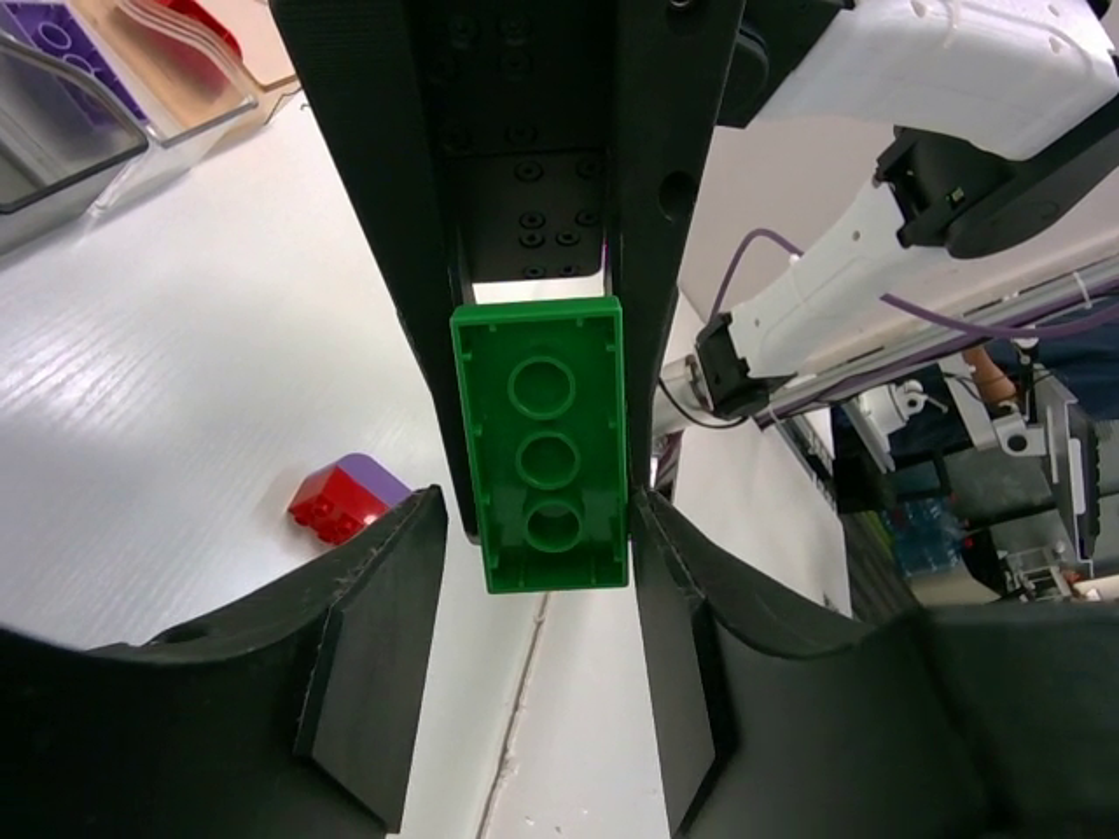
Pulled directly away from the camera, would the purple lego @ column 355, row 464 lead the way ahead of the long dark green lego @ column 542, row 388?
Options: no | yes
yes
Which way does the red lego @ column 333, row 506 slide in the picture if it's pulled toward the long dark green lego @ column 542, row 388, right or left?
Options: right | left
right
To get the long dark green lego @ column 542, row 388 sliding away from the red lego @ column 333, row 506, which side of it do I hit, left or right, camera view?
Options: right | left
left
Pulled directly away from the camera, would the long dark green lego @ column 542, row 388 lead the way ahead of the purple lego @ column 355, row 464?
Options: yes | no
no
